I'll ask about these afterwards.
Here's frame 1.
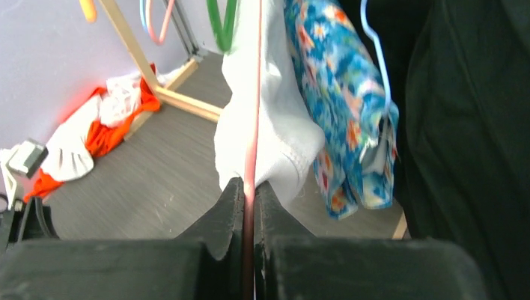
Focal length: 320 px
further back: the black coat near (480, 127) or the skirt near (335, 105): the skirt
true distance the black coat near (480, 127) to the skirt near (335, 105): 126 millimetres
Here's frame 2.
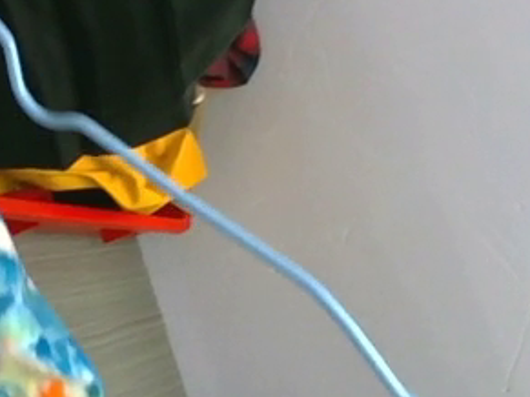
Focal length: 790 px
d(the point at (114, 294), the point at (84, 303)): 42 millimetres
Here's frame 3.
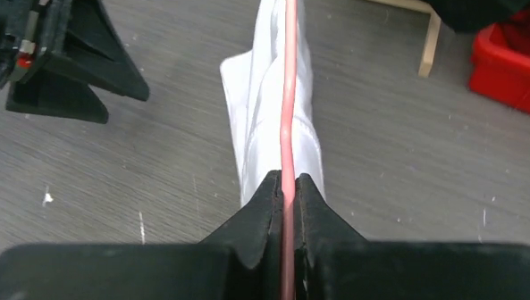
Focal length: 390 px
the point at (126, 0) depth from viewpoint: 582 millimetres
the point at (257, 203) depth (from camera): 108 millimetres
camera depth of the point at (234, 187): 397 millimetres
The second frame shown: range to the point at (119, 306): 725 millimetres
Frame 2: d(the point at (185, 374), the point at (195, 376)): 17 millimetres
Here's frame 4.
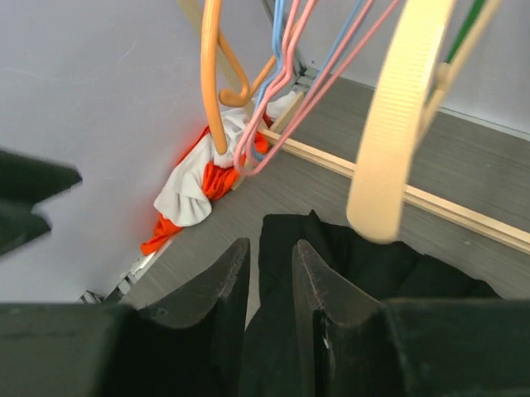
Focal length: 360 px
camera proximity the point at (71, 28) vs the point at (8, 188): the point at (8, 188)
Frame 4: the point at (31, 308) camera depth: 34 millimetres
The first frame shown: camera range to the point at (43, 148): 393 millimetres
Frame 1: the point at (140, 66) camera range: 691 millimetres
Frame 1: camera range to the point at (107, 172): 685 millimetres
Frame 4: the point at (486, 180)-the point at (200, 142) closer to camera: the point at (486, 180)
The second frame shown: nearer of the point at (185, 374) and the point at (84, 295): the point at (84, 295)
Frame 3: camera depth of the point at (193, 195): 395 millimetres
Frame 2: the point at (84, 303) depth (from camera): 682 millimetres
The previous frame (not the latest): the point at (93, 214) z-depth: 389 millimetres
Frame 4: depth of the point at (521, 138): 583 millimetres
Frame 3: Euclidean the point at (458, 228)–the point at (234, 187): 223 millimetres
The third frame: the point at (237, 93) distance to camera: 443 millimetres
